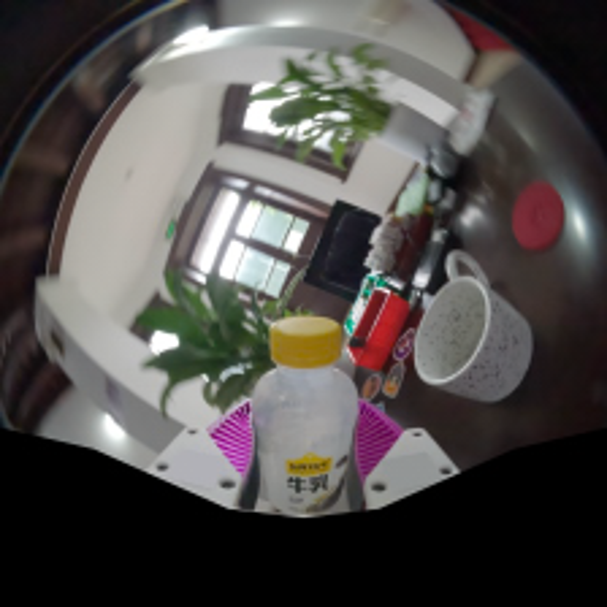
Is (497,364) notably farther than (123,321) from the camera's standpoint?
No

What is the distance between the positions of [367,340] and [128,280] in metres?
3.483

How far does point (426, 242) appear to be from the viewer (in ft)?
1.343

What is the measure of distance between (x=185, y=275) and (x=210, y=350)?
11.471 feet

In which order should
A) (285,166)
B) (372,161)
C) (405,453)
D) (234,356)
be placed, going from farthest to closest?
(285,166) > (372,161) > (234,356) > (405,453)

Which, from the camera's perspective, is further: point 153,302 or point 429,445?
point 153,302

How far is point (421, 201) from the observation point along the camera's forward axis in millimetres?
410

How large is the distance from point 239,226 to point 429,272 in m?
3.592

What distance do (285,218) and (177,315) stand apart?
3267mm

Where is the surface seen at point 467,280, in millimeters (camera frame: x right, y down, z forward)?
(132, -18, 158)

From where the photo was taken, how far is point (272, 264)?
11.903ft

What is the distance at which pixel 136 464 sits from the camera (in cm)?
191.1

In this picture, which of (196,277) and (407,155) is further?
(196,277)

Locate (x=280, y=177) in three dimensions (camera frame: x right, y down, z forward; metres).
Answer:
(-0.342, -1.794, 3.055)

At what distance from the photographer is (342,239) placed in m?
0.942

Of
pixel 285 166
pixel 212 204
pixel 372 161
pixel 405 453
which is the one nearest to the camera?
pixel 405 453

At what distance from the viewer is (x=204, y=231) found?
351.5 cm

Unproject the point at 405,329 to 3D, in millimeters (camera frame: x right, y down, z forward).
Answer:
(177, 46, 389)

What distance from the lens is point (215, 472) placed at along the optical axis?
0.214ft

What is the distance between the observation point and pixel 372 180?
2.913m

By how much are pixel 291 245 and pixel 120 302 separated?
2.739 meters

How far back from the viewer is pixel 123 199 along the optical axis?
1.959 meters

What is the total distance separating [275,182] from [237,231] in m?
0.986
